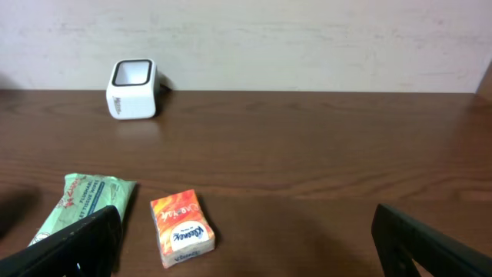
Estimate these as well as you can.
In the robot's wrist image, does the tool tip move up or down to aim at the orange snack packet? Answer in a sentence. Judging by the wrist camera, the tool tip reaches alignment with the orange snack packet by moving down.
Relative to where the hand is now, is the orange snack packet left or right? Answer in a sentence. To grasp the orange snack packet, the jaws have to slide left.
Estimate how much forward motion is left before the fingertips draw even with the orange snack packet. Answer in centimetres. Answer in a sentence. Looking down the gripper's axis, the fingertips are behind the orange snack packet by 10.9 cm.
